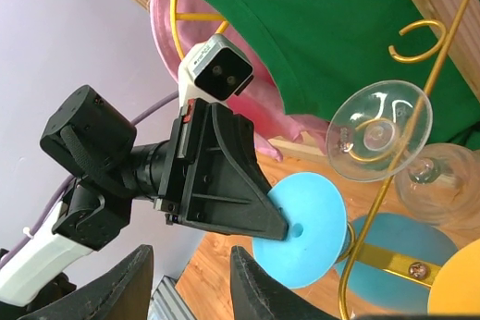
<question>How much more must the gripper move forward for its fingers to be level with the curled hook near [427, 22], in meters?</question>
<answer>0.282 m.</answer>
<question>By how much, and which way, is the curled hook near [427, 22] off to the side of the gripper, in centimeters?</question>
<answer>22.3 cm to the right, more or less.</answer>
